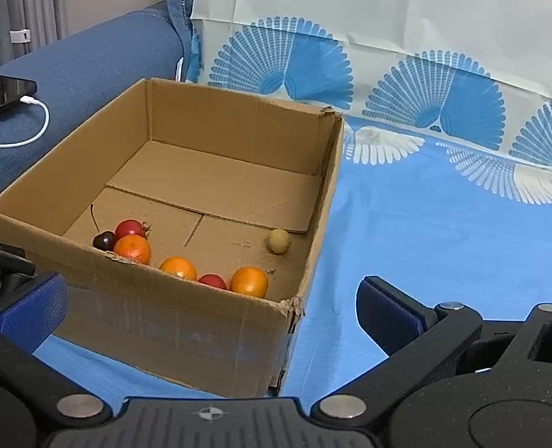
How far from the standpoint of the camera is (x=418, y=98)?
0.75m

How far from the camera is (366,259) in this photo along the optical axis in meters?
0.54

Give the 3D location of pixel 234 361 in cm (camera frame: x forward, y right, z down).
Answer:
(34.3, -3.0, 11.0)

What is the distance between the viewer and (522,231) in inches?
23.64

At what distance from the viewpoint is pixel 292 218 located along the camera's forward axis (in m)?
0.54

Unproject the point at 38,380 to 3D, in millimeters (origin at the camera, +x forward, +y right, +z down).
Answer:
(61, -37, 26)

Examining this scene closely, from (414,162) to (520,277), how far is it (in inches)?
10.57

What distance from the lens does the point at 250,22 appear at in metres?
0.75

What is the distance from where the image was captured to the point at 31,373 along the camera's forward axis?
0.06 m

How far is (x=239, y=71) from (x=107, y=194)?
1.286ft

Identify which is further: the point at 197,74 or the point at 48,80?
the point at 197,74

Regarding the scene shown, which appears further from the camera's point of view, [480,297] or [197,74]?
[197,74]

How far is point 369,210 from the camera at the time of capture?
0.61m

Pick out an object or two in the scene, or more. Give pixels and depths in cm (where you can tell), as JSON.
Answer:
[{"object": "small yellow-green fruit", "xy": [278, 241], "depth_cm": 49.2}, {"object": "open cardboard box", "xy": [193, 333], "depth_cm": 33.4}, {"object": "dark cherry", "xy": [104, 241]}]

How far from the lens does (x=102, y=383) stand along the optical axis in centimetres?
36.2

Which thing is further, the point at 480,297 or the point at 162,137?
the point at 162,137

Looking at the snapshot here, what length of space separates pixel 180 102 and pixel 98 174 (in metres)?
0.16

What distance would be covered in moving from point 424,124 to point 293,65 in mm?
264
